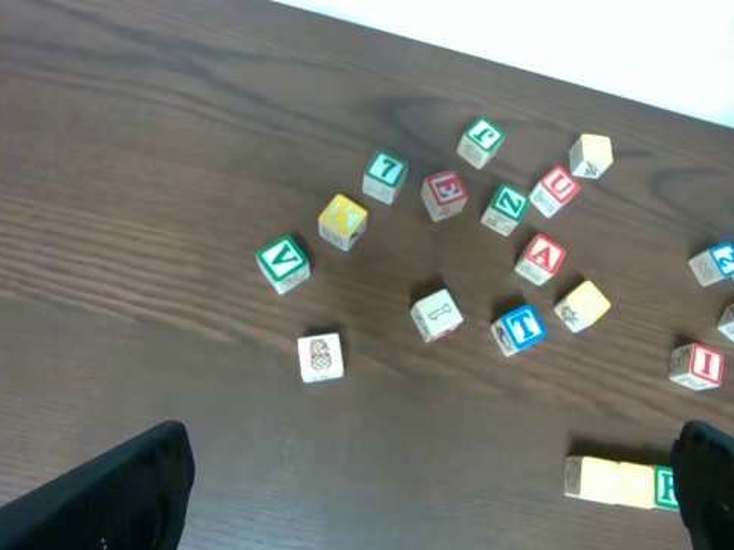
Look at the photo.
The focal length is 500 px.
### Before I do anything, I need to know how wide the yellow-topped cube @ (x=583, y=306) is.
Around 3.9 cm, I'd say.

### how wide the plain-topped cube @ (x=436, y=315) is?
The plain-topped cube @ (x=436, y=315): about 3.5 cm.

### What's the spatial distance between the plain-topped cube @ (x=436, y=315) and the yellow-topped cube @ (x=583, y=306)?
It comes to 12.8 cm.

